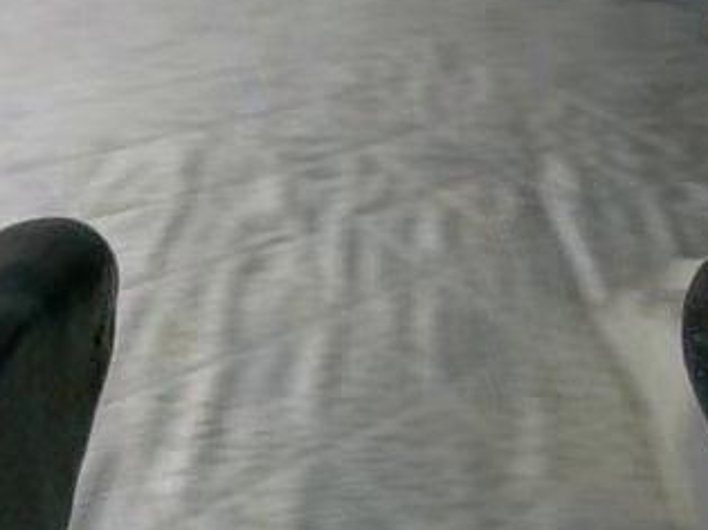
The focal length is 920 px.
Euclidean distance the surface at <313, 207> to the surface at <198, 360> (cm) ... 20.6
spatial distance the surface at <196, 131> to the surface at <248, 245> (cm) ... 18.4
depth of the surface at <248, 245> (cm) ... 70.5
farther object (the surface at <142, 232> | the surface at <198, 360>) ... surface at <142, 232>
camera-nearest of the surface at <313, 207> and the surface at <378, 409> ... surface at <378, 409>
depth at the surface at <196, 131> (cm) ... 83.9
